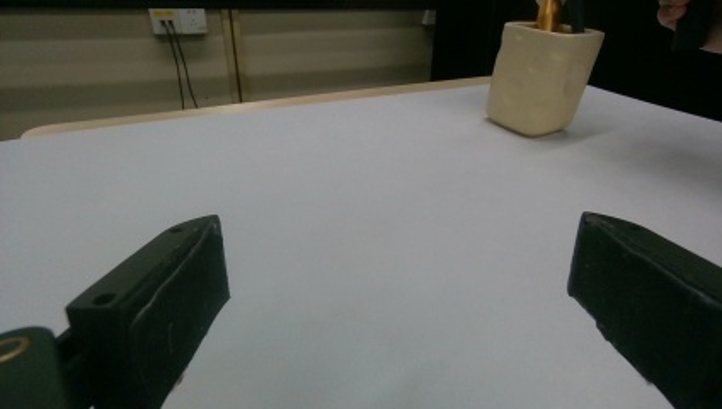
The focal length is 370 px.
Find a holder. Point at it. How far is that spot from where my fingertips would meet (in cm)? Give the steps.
Where the fingertips would meet: pixel (395, 226), depth ≈ 11.2 cm
Holder: pixel (544, 79), depth ≈ 37.2 cm
Ahead = object depth − fingertip depth = 37.2 − 11.2 = 26.0 cm
Right of the fingertips ≈ 17.6 cm
Down from the fingertips ≈ -13.3 cm
Total distance = √(ahead² + right² + down²) = √(26.0² + 17.6² + (-13.3)²) = 34.1 cm
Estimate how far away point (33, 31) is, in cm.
107.1
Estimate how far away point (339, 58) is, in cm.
164.0
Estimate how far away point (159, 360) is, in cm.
6.4
